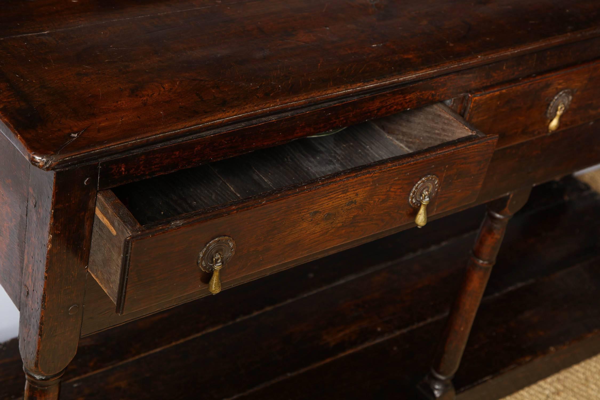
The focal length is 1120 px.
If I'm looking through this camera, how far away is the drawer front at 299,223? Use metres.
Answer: roughly 1.443 m
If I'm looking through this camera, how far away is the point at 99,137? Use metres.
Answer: roughly 1.306 m
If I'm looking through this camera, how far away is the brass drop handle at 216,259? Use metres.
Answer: roughly 1.387 m
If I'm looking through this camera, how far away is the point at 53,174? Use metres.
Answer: roughly 1.277 m
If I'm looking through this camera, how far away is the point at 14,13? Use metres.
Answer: roughly 1.527 m
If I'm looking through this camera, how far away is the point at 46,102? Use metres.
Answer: roughly 1.343 m
